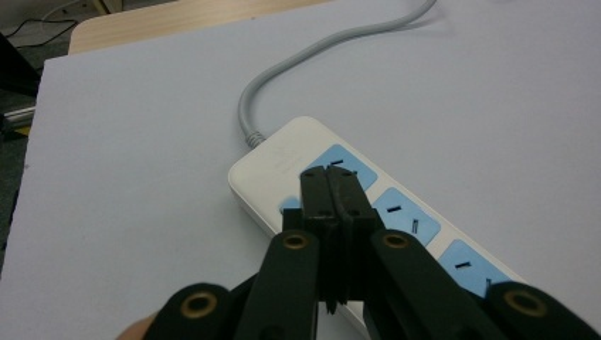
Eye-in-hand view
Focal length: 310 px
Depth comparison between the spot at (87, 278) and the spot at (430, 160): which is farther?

The spot at (430, 160).

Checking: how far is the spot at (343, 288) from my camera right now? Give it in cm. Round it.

Approximately 8 centimetres.

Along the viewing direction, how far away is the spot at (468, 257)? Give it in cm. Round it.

Approximately 15 centimetres.

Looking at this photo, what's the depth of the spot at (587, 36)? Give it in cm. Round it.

Approximately 28 centimetres.

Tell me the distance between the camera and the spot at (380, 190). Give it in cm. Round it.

Approximately 17 centimetres.

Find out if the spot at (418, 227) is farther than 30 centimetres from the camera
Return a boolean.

False

